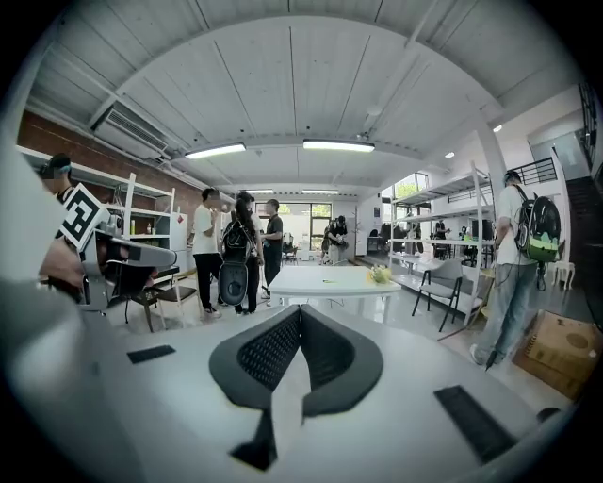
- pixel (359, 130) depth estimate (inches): 81
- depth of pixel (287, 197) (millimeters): 5076
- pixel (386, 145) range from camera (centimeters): 229
